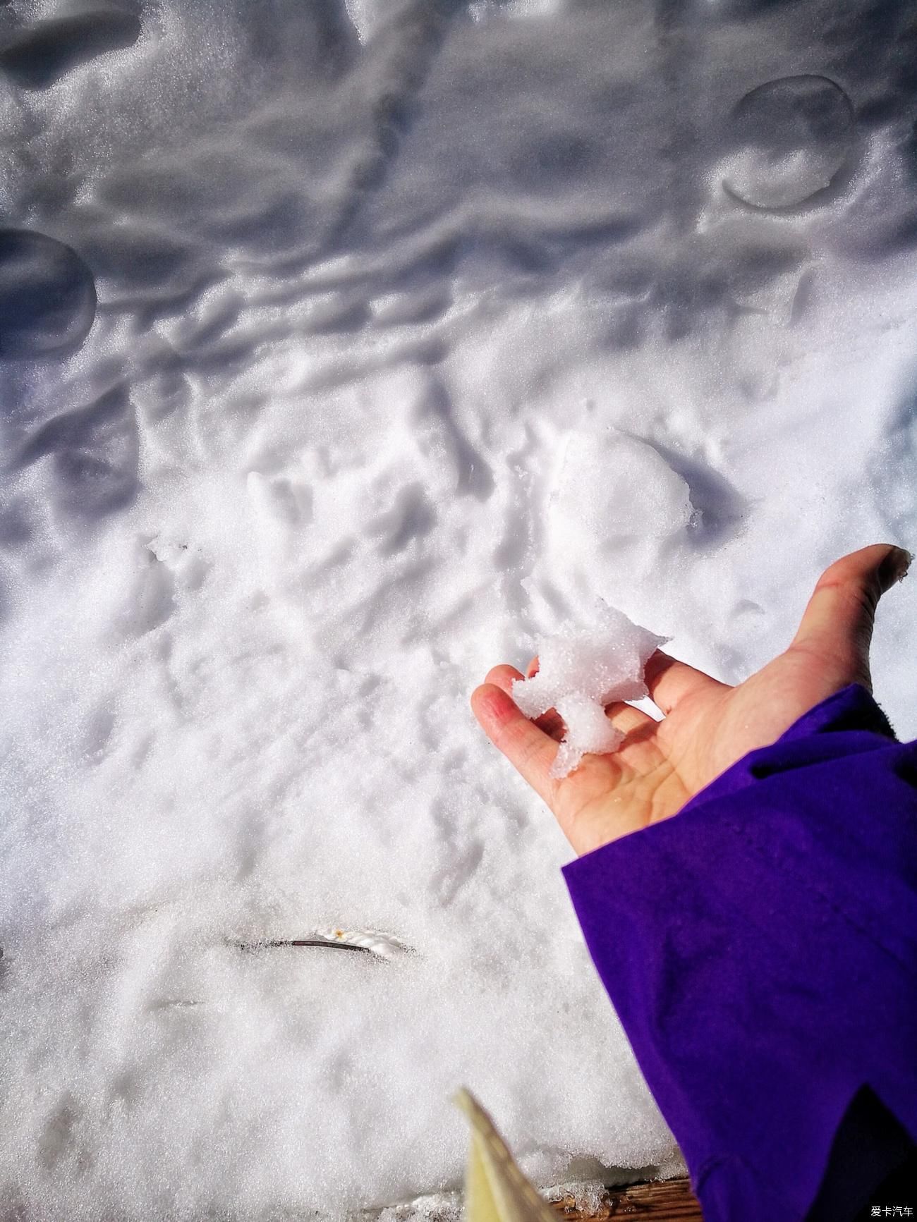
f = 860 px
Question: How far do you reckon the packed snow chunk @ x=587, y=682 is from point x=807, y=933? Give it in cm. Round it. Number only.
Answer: 13

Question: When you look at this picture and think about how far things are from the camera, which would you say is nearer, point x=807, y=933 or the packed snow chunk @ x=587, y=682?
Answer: point x=807, y=933

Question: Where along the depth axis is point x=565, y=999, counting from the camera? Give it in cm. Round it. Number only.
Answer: 36

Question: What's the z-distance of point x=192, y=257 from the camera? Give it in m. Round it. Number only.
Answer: 0.43

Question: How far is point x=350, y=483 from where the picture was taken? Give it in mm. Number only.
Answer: 452

